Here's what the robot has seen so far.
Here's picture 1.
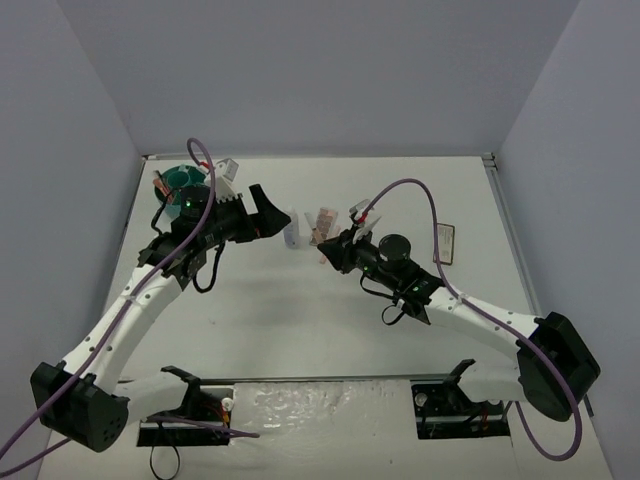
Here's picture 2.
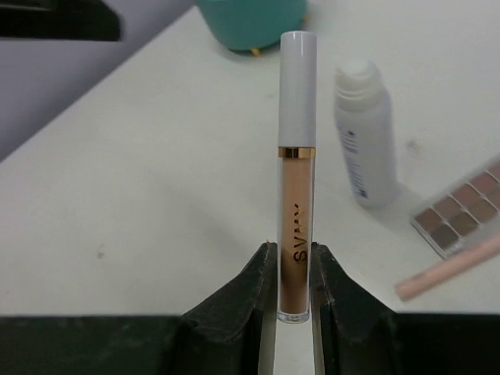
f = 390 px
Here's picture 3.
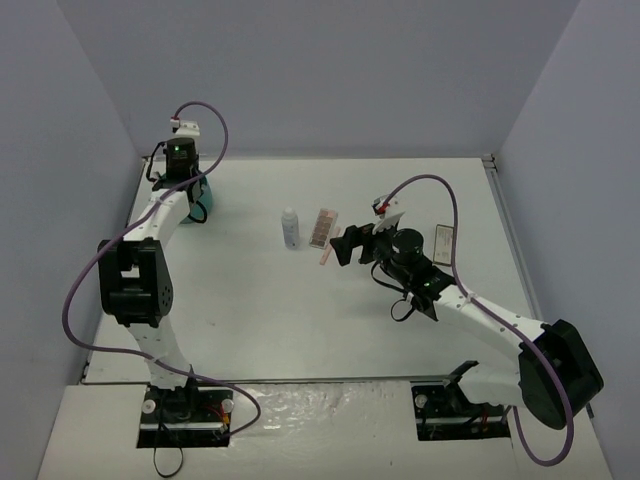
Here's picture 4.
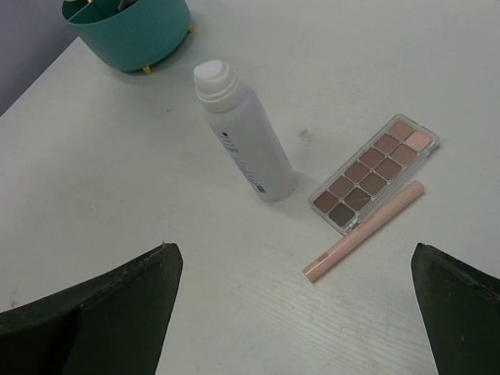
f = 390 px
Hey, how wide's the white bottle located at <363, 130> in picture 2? Around 4.2 centimetres.
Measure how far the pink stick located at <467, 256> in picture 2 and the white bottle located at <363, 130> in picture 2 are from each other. Around 13.9 centimetres.
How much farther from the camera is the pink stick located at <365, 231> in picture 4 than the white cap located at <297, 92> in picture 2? 20.1 centimetres.
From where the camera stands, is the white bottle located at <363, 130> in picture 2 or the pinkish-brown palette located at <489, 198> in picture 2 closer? The white bottle.
